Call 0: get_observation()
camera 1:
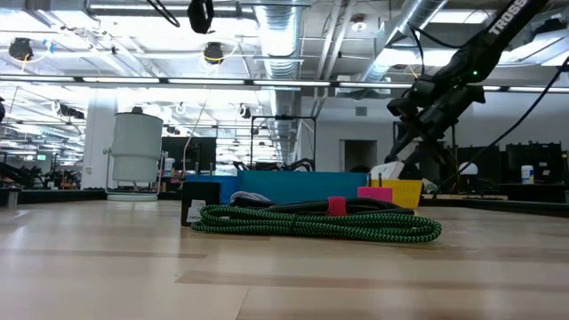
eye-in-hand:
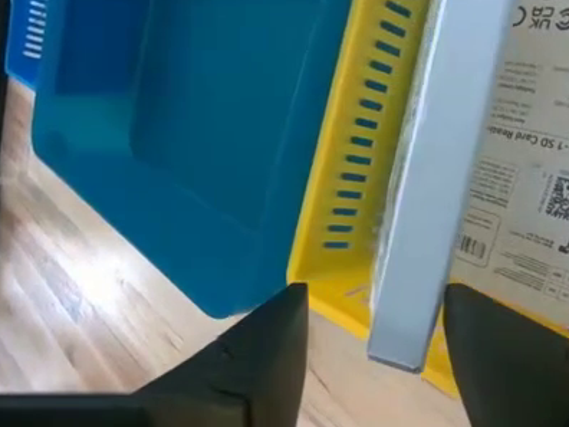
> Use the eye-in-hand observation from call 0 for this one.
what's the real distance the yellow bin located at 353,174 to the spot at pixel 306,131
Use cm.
About 2.4cm, straight-line.
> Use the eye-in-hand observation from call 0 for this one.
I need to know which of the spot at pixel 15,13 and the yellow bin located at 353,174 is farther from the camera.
The spot at pixel 15,13 is farther.
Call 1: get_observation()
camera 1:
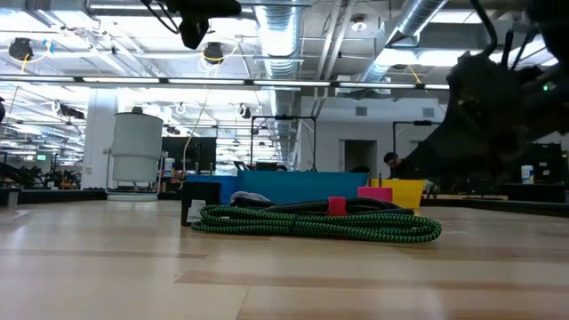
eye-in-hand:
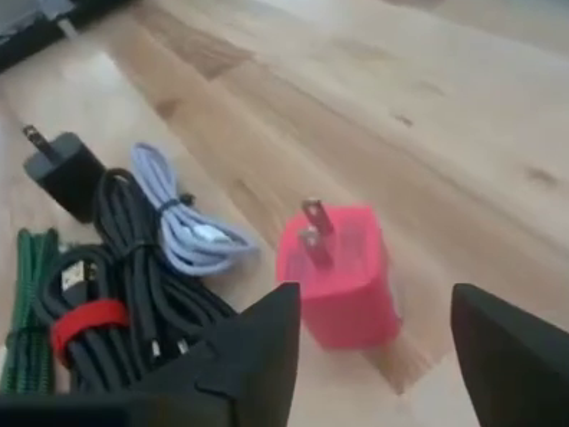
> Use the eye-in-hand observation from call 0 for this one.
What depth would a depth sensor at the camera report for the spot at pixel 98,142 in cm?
37.7cm or so.
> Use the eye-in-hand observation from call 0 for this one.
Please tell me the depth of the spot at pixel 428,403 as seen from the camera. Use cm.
20.1cm, roughly.
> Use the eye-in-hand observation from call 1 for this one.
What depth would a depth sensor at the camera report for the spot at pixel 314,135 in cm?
Around 25.6cm.
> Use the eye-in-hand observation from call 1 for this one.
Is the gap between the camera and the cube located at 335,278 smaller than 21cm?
Yes
